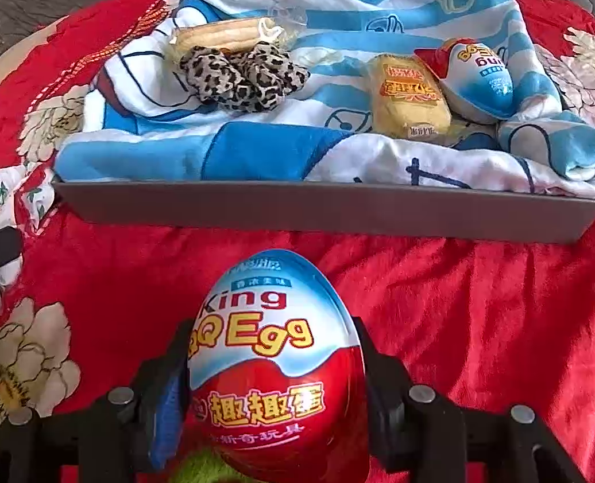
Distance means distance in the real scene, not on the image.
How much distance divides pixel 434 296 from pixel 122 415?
12.7cm

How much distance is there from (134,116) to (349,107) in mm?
141

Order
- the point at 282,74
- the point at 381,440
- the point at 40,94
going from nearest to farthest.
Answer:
the point at 381,440, the point at 282,74, the point at 40,94

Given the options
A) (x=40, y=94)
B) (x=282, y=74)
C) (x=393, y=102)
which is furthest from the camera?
(x=40, y=94)

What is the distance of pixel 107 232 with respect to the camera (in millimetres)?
186

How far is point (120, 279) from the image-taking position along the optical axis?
169 millimetres

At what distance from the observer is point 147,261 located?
17.2cm

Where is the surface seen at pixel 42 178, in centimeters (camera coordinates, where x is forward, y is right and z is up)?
(15.7, -14.2, 3.5)

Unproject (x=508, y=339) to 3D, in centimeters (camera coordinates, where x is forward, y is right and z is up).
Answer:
(12.8, 9.2, -4.2)

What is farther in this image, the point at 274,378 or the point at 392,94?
the point at 392,94

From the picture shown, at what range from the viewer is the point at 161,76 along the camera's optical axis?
0.705 feet

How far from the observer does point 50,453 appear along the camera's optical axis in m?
0.056

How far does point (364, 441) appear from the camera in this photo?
8.6 centimetres

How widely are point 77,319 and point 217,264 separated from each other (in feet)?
0.279

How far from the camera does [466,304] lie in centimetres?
14.0

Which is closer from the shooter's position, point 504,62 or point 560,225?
point 560,225

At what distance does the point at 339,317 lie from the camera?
0.094 metres

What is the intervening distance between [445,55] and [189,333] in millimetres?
200

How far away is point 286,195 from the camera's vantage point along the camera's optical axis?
148 mm

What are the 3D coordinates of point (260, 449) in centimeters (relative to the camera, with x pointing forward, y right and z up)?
(7.3, -0.8, -4.9)

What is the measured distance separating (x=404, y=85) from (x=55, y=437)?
21.1 cm

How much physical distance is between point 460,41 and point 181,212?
190 mm

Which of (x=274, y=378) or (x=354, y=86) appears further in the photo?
(x=354, y=86)
